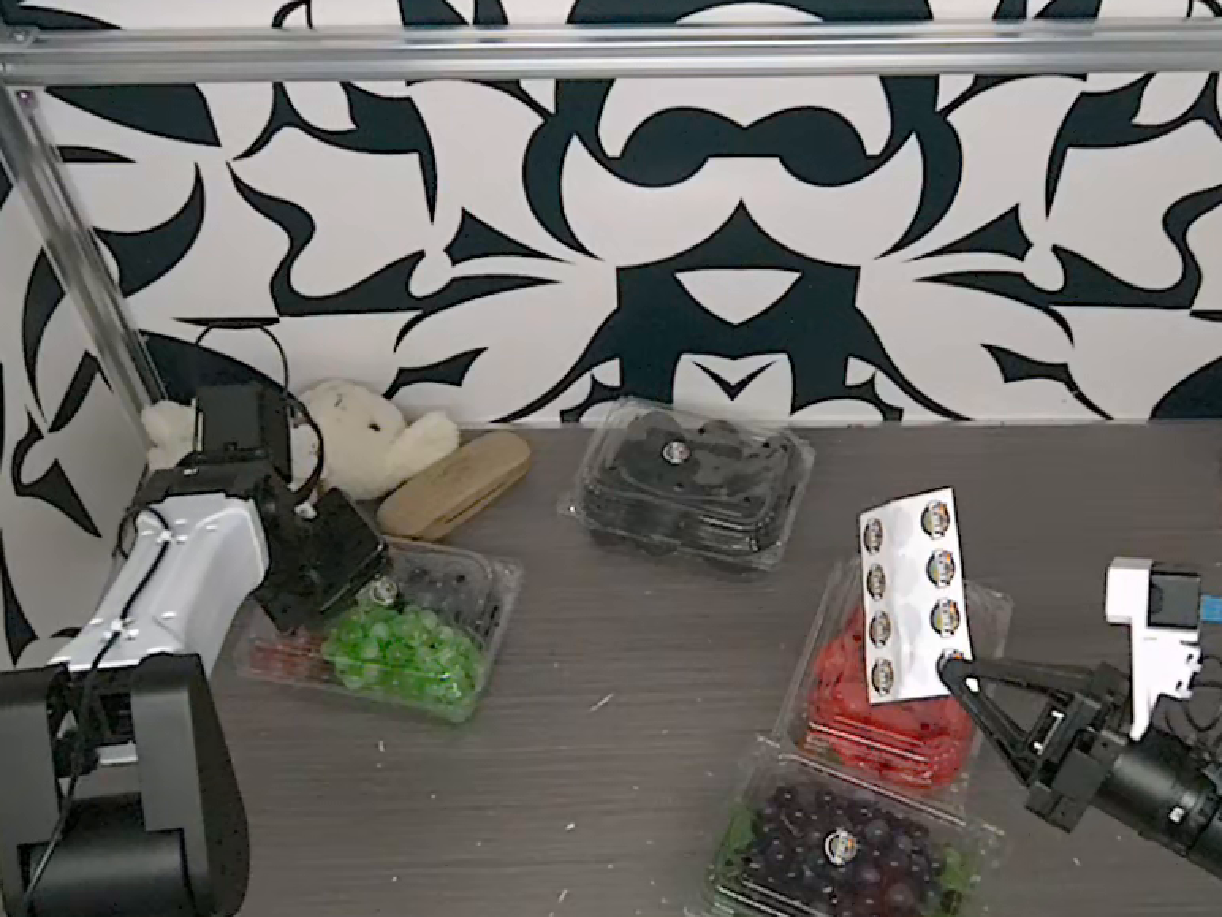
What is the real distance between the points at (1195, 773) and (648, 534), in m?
0.558
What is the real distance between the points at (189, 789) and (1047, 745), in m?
0.435
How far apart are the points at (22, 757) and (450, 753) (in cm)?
49.8
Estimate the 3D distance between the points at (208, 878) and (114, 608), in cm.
14.8
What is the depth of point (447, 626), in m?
0.995
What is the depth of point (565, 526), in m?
1.090
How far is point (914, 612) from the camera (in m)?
0.706
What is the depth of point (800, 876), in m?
0.865
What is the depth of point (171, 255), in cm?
111.5
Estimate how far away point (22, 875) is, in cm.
52.6
